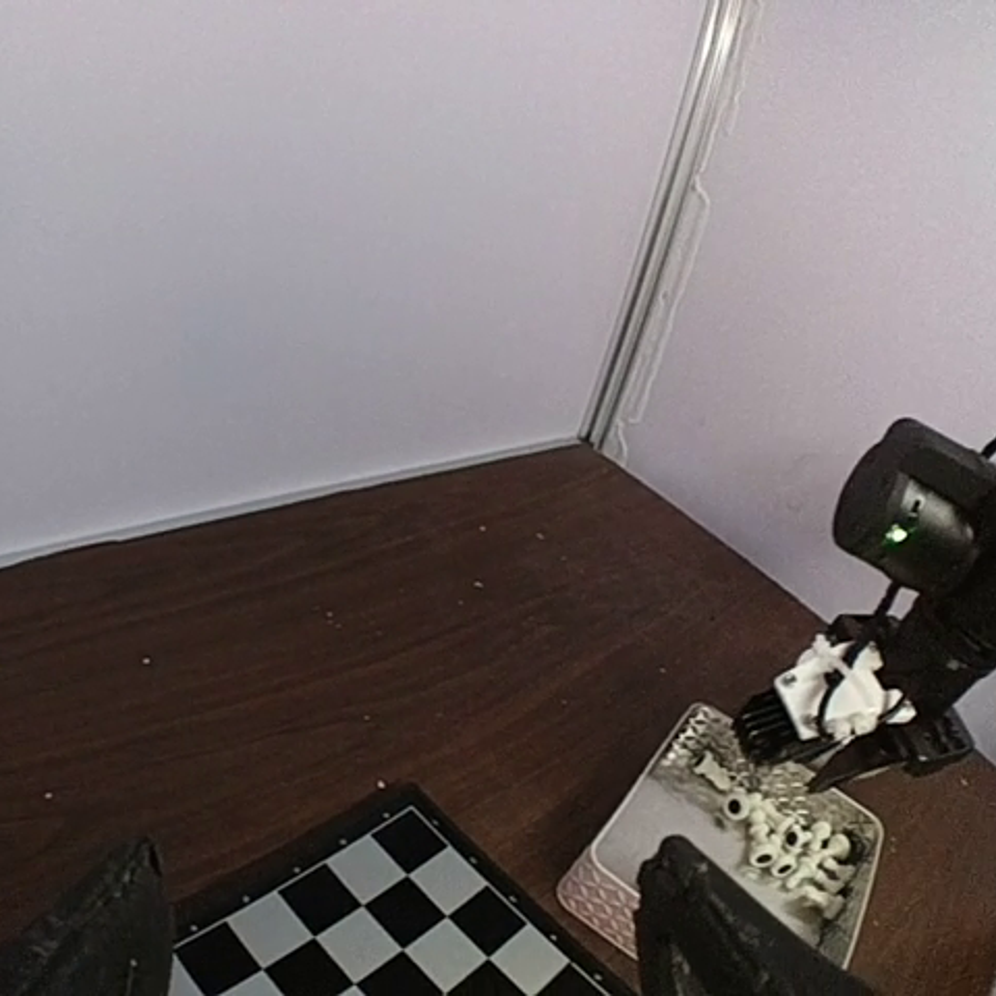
1. how much the gripper must go left-right, up-down and front-back for touching the black-and-pale checked board at 382,903 in inches? Answer in a sentence.
Reaching the black-and-pale checked board at 382,903 means the fingers travel 0.4 inches left, 9.0 inches down and 5.9 inches forward.
